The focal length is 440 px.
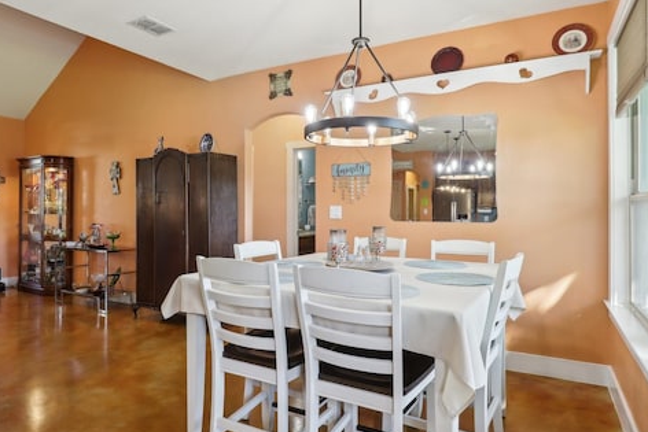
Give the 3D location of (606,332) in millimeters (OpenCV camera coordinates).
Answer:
(1850, 764, 2900)

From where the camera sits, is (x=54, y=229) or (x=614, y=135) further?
(x=54, y=229)

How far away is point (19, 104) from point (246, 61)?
4.38 meters

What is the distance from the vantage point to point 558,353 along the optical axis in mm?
3070

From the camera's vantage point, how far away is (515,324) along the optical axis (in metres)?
3.18

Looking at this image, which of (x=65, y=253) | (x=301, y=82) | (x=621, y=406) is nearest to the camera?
(x=621, y=406)

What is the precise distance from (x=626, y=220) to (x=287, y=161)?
4.02m

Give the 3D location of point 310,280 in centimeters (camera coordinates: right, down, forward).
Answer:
(-5, 23, 157)

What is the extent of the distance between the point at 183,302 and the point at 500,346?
5.17ft

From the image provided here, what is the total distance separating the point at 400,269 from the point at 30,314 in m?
4.42

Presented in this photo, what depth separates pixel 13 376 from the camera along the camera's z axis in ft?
10.0

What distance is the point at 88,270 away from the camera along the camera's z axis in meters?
5.87

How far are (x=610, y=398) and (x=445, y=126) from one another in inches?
83.2

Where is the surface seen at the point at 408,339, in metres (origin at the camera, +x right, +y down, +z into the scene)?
(0.31, 0.45, 1.60)

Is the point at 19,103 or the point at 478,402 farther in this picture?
the point at 19,103

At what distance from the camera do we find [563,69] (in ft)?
9.62

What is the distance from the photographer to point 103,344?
376 centimetres

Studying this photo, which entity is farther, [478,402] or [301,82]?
[301,82]

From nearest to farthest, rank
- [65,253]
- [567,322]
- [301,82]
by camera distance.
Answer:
1. [567,322]
2. [301,82]
3. [65,253]

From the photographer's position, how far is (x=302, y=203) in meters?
6.06

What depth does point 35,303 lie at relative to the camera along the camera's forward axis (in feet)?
17.7

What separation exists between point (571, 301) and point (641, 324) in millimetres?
732

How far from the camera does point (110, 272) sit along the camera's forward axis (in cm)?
547
